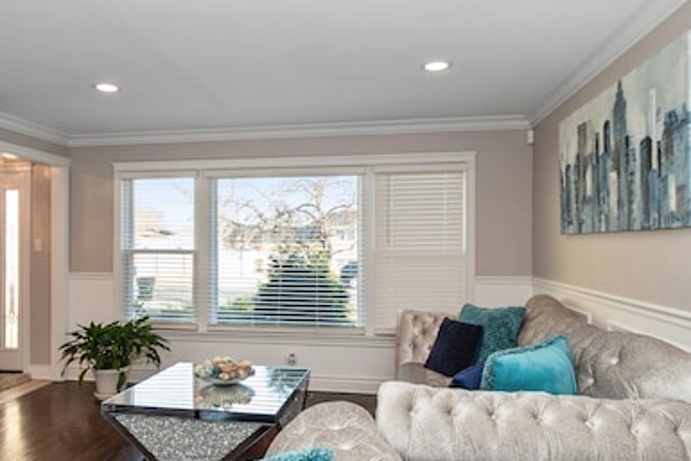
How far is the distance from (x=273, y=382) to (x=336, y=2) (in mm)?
2169

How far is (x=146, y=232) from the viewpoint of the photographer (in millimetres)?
5068

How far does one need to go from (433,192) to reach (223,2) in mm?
2881

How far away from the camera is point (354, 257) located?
4852 mm

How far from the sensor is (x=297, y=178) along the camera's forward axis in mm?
4901

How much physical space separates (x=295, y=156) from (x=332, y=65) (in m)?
1.73

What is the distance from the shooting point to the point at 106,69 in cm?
312

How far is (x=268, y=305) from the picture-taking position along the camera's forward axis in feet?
16.2

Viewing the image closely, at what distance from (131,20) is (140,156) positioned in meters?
2.76

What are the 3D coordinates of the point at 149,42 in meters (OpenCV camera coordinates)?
(-1.04, -0.99, 2.72)

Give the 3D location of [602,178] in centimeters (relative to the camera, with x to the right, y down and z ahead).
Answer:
(135, -28, 298)

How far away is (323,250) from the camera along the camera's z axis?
4869mm

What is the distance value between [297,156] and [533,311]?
2.39 metres

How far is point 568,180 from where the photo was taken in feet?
11.8

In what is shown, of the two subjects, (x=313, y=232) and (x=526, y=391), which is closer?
(x=526, y=391)

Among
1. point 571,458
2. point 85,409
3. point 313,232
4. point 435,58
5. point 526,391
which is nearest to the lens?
point 571,458

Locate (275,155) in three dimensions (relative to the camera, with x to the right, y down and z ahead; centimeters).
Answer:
(-66, -69, 486)

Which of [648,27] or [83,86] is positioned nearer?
[648,27]

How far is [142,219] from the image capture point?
5.08 metres

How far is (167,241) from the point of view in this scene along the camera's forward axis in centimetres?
504

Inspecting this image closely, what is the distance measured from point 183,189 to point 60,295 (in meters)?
1.62

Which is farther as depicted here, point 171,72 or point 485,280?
point 485,280

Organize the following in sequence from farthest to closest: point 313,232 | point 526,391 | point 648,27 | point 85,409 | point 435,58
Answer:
point 313,232 → point 85,409 → point 435,58 → point 648,27 → point 526,391
